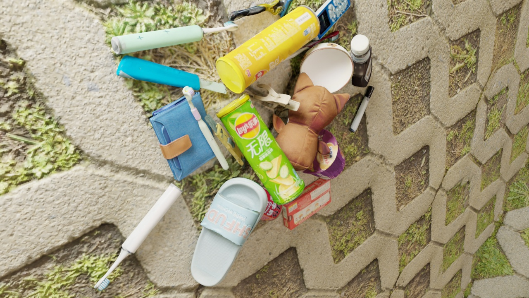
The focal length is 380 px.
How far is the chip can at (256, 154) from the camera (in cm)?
72.1
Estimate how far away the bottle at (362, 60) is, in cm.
85.1
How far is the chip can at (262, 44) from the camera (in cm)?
71.2
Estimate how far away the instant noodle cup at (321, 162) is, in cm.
89.2
